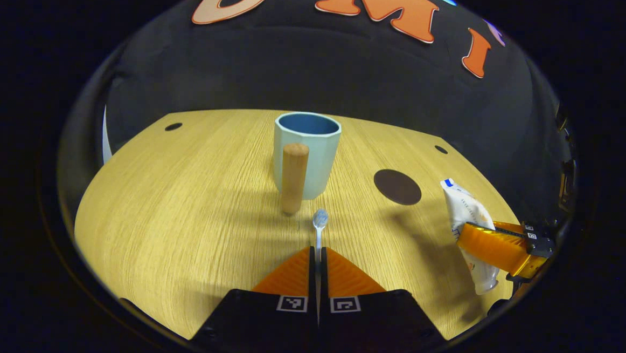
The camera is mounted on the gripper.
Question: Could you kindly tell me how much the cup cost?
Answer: I'm sorry, but I can't tell the cup's price from the photo.

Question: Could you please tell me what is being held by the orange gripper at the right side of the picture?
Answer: It is a crumpled, mostly white item that looks like a packet or wrapper.

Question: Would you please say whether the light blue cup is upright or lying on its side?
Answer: It is standing upright.

Question: Which sits in front relative to the camera, the desk seen at [189, 195] or the point at [304, 85]? Reply in plain English.
Answer: Of the desk seen at [189, 195] and the point at [304, 85], the shallower in depth is the desk seen at [189, 195].

